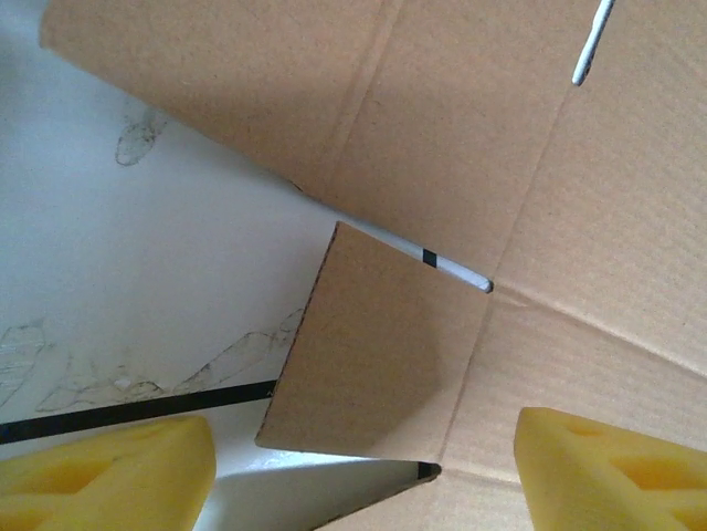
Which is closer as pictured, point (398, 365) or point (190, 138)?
point (190, 138)

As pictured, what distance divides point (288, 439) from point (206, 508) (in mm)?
22

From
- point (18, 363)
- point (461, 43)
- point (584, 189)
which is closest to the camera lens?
point (18, 363)

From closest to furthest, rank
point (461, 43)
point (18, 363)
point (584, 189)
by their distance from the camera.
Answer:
point (18, 363)
point (461, 43)
point (584, 189)

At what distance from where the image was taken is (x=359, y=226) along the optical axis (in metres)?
0.096

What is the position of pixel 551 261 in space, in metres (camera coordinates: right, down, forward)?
(0.055, -0.002, 0.119)

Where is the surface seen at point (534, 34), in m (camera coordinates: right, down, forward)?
(0.045, -0.057, 0.106)

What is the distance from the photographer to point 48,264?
76 millimetres

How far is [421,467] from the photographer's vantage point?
114mm

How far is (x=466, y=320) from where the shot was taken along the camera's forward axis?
0.111 meters

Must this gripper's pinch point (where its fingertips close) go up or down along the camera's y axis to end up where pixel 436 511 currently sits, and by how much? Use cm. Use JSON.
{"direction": "down", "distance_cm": 3.1}

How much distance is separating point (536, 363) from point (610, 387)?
34mm

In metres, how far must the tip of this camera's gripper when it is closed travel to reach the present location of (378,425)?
0.013

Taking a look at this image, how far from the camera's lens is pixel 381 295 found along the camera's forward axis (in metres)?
0.100

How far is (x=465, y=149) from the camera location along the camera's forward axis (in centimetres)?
10.4

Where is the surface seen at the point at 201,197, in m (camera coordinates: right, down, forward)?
(-0.029, -0.013, 0.084)

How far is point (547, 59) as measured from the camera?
0.108 m

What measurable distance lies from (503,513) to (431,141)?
10.8cm

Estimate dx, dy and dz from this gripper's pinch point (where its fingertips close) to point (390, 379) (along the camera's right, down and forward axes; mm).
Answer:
(8, -7, 11)

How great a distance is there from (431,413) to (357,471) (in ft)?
0.076

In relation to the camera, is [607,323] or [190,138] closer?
[190,138]

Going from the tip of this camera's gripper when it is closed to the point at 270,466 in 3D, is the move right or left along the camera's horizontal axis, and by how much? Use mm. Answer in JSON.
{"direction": "left", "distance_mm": 20}

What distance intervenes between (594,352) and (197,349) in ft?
0.371

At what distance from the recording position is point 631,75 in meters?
0.120

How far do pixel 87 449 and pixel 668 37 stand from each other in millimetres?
172

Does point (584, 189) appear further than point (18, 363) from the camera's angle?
Yes

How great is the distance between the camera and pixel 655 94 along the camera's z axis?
0.124 meters
